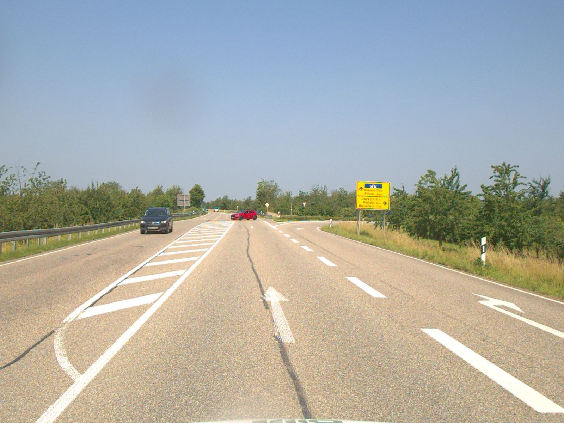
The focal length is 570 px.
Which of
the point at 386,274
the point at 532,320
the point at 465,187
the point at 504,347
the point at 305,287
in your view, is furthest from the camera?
the point at 465,187

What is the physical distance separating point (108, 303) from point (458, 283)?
8427 millimetres

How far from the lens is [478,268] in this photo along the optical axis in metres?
16.6

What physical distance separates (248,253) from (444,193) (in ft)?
100

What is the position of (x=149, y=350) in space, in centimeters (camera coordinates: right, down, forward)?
(-150, 150, 642)

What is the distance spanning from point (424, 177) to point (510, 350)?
43359 mm

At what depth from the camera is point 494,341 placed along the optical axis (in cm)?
738

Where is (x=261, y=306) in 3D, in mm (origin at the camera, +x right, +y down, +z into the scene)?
(-342, 1501, 9403)

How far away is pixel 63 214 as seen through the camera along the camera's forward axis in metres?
47.8

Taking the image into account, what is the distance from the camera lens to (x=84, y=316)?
8360 millimetres

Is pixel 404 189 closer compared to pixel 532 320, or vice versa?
pixel 532 320

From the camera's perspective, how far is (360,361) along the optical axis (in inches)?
244

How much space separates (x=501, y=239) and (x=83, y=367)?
3765 cm

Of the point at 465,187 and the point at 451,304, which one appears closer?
the point at 451,304

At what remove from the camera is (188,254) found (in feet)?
68.4

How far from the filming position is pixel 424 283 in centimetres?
1350

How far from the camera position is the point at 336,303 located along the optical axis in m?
10.1

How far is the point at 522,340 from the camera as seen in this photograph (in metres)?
7.45

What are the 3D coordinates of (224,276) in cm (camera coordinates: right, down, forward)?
(-141, 151, 1377)

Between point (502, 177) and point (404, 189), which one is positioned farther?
point (404, 189)

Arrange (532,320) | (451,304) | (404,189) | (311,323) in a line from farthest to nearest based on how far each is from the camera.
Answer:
(404,189) → (451,304) → (532,320) → (311,323)

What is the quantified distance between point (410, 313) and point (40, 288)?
7.26 meters

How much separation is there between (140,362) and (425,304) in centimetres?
595
